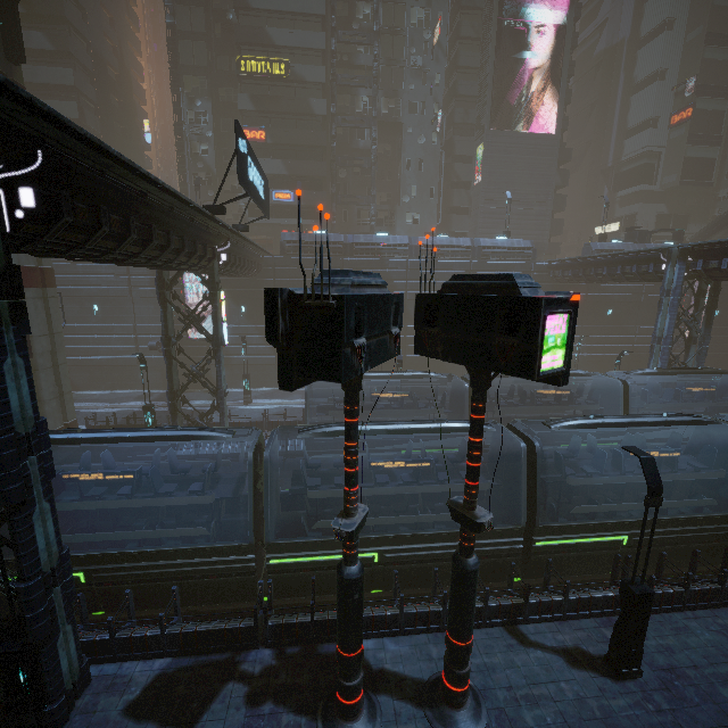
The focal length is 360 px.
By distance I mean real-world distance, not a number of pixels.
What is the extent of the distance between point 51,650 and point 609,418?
16159mm

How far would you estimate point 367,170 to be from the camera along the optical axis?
146 feet

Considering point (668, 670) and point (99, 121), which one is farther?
point (99, 121)

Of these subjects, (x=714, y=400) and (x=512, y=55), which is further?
(x=512, y=55)

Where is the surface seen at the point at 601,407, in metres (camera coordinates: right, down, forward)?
(12.55, 2.32, 19.27)

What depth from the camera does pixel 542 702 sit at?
8.47 m

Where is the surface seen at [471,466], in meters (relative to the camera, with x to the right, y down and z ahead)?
(2.08, 2.00, 7.06)

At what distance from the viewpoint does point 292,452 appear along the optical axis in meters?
20.5

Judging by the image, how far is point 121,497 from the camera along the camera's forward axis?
35.2 ft

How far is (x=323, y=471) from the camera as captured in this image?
1241cm

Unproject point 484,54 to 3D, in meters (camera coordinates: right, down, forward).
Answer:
(13.92, -35.95, 42.22)

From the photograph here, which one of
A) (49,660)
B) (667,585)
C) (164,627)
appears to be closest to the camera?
(49,660)

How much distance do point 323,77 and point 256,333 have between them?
2794 centimetres

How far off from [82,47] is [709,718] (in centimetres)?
6481

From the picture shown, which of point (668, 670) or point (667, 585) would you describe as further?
point (667, 585)

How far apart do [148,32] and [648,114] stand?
79899mm

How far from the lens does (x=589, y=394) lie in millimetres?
21031

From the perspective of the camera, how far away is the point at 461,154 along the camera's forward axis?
4506cm

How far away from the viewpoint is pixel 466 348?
640 cm

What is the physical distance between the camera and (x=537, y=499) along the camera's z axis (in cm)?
1139

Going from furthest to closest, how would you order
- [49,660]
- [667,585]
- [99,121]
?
[99,121] > [667,585] > [49,660]

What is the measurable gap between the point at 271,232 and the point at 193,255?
30.3 meters

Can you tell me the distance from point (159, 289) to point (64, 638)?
49.7 ft
